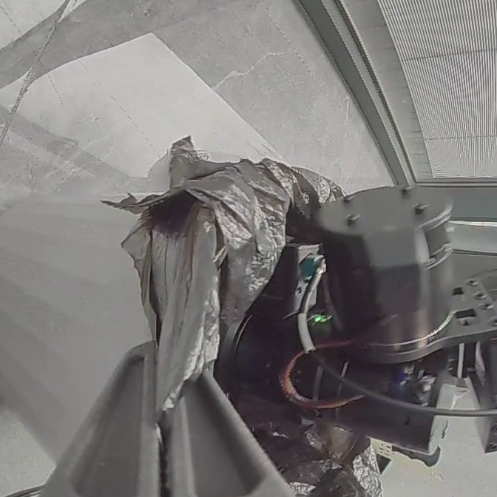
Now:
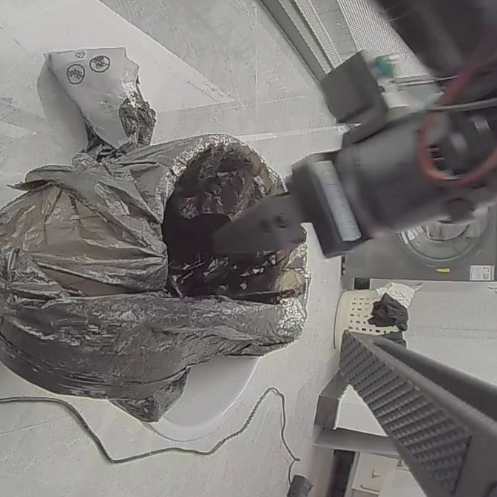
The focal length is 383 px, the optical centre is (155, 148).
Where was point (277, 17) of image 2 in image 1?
[365, 111]
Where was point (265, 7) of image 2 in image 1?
[356, 101]
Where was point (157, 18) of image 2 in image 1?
[266, 115]
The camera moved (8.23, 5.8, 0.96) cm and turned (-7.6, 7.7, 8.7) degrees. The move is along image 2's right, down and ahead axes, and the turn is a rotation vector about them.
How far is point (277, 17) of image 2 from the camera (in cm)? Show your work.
In image 1: (365, 111)
Lens distortion: too large to triangulate
Depth by eye: about 110.9 cm
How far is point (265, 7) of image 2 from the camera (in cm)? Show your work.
In image 1: (356, 101)
Lens distortion: too large to triangulate
Depth by eye: about 107.2 cm
